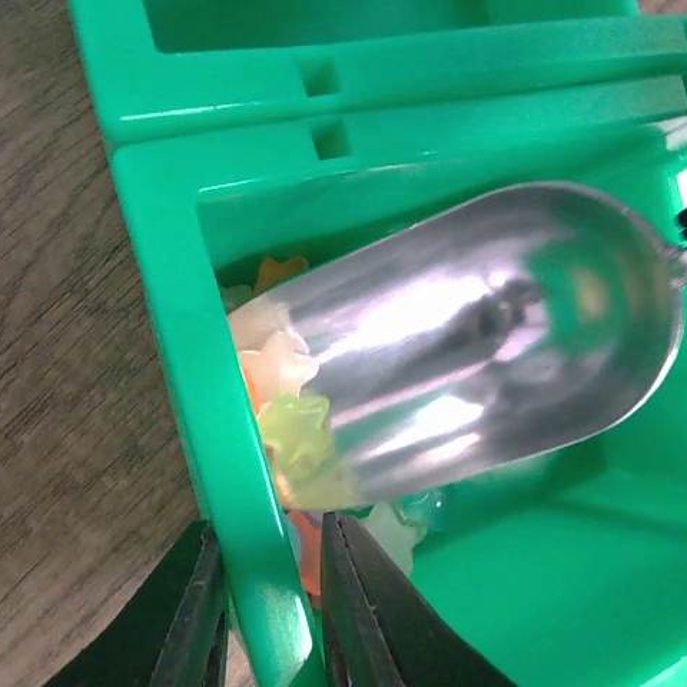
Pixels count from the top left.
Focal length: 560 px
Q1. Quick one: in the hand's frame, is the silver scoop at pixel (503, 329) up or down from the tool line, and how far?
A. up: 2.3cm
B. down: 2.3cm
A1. A. up: 2.3cm

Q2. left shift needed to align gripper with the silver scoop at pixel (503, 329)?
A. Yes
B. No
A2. B. No

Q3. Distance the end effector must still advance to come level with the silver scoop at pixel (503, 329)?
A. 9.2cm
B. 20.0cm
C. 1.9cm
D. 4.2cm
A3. D. 4.2cm

